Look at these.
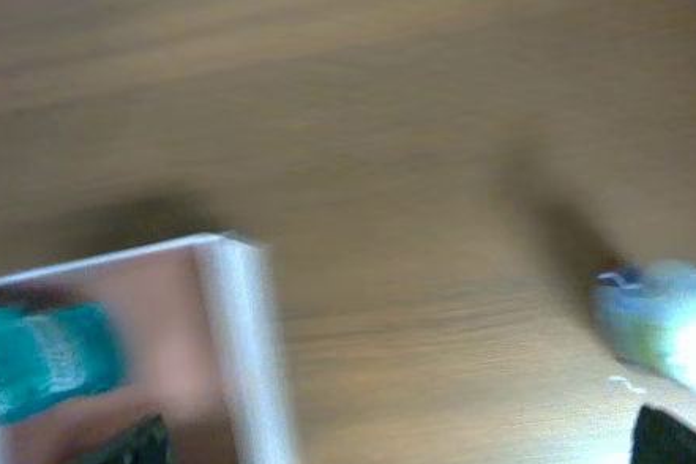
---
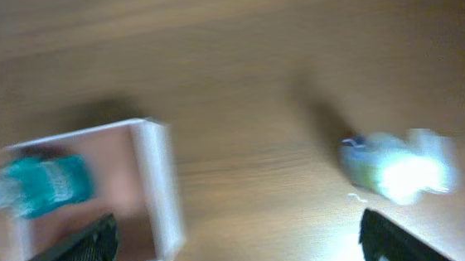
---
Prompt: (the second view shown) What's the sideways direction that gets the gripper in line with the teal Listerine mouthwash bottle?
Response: Left

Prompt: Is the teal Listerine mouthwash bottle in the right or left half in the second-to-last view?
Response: Left

